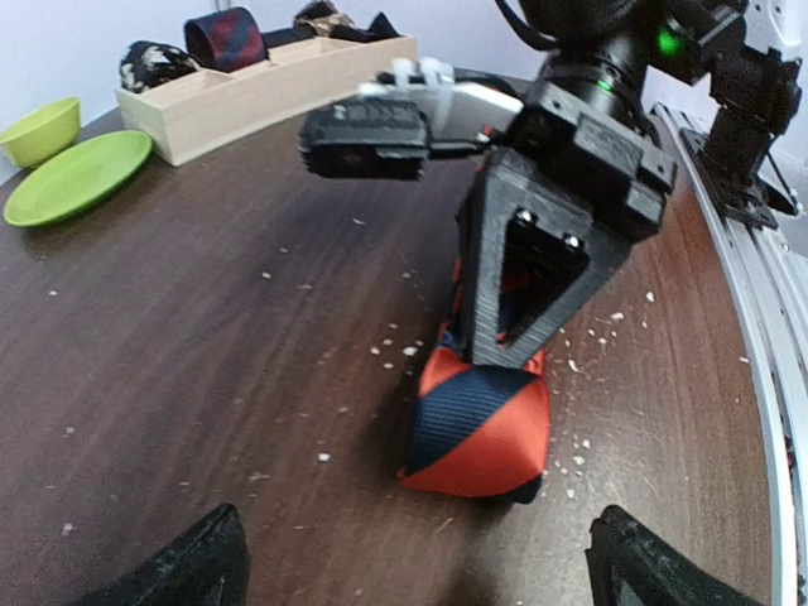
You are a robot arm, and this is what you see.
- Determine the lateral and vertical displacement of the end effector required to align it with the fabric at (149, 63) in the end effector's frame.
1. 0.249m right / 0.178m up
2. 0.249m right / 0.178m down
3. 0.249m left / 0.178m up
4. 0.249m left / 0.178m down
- 3.
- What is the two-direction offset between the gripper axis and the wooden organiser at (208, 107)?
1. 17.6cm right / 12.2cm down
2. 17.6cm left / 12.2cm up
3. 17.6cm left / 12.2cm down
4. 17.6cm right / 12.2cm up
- 2.
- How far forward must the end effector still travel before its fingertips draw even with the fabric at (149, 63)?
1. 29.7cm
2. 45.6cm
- 1.
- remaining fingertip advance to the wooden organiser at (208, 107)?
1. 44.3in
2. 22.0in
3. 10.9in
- 3.
